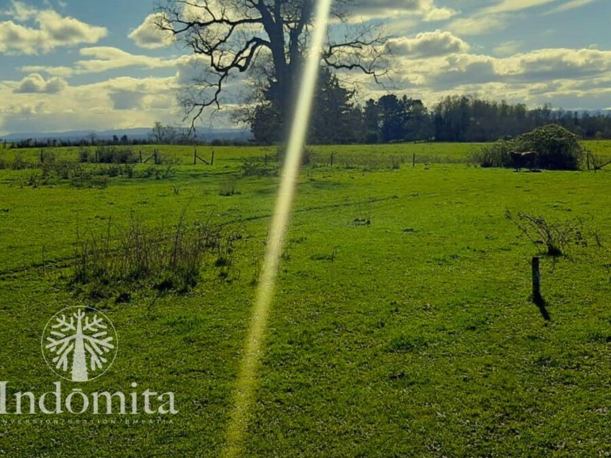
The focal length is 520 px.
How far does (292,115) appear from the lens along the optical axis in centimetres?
3921

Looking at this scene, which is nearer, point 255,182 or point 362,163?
point 255,182

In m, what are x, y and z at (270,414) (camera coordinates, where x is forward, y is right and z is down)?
(5.93, -0.40, 2.11)

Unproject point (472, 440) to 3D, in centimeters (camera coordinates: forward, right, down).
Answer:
(544, 173, 219)

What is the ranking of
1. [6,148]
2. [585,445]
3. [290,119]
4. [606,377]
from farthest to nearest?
1. [6,148]
2. [290,119]
3. [606,377]
4. [585,445]

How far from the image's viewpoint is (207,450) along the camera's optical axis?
5.27m

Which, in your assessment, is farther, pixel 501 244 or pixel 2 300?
pixel 501 244

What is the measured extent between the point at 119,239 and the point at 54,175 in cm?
2197

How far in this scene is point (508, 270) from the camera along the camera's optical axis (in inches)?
474

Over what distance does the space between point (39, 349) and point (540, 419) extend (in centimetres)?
667

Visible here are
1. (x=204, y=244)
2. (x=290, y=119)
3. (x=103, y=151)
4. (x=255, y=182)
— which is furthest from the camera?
(x=103, y=151)

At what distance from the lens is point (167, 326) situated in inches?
338

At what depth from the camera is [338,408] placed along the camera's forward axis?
603cm

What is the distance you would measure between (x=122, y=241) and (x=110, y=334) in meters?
4.33

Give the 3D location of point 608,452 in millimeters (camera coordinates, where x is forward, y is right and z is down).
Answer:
(5184, 2989, 2203)

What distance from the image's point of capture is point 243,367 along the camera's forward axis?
7099 millimetres

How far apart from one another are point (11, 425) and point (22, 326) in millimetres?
3147

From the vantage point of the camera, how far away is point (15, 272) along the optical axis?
11699mm

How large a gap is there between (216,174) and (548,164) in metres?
28.8

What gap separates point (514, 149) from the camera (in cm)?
4705

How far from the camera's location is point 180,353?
754 centimetres

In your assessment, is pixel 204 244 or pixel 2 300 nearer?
pixel 2 300

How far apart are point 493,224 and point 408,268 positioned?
289 inches
